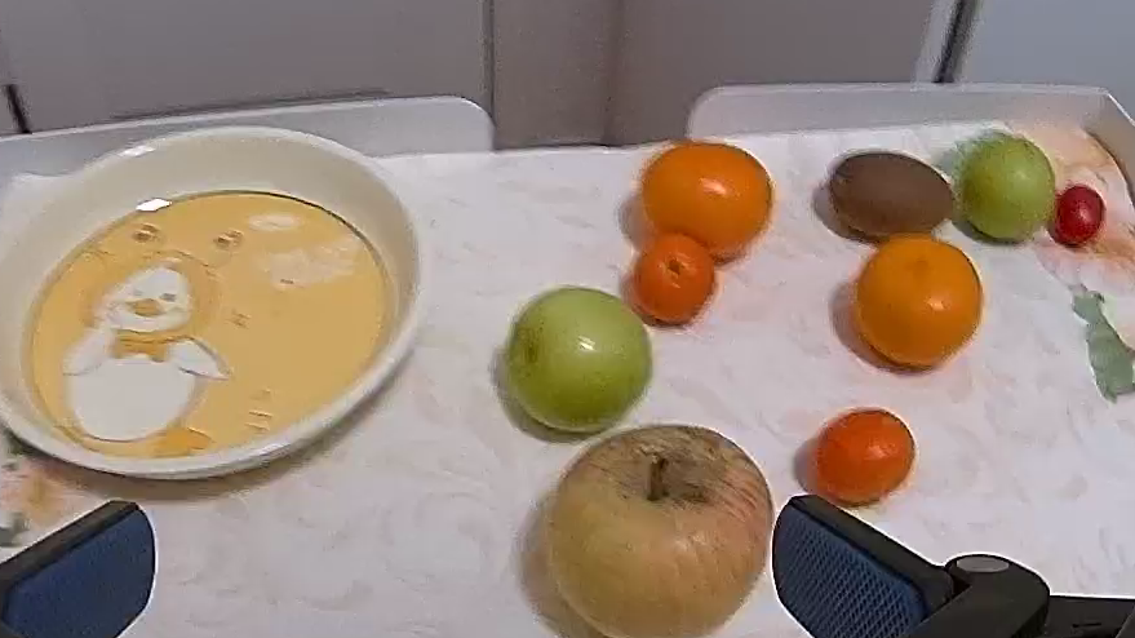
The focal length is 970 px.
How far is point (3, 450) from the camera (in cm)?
35.8
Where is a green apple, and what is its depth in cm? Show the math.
Position in the image: (573, 348)
Endpoints: (524, 307), (627, 410)
Span in pixels = sqrt((627 - 524)^2 + (410 - 307)^2) = 146 px
True span ≈ 5.4 cm
Distance = focal length * true span / span in pixels = 970 * 5.4 / 146 = 35.9 cm
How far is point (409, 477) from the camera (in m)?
0.36
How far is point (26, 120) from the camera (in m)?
1.43
